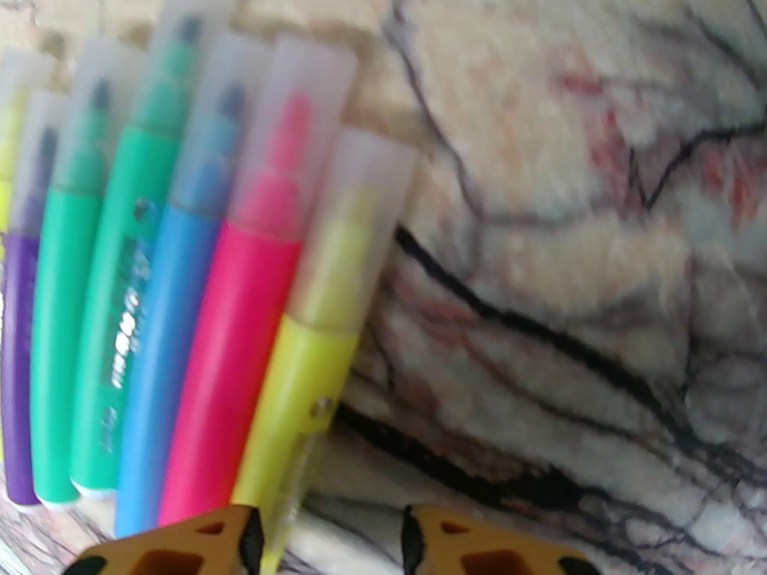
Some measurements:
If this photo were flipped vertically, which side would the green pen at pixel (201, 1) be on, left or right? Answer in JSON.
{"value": "left"}

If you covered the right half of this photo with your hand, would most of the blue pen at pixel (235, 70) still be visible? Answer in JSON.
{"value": "yes"}

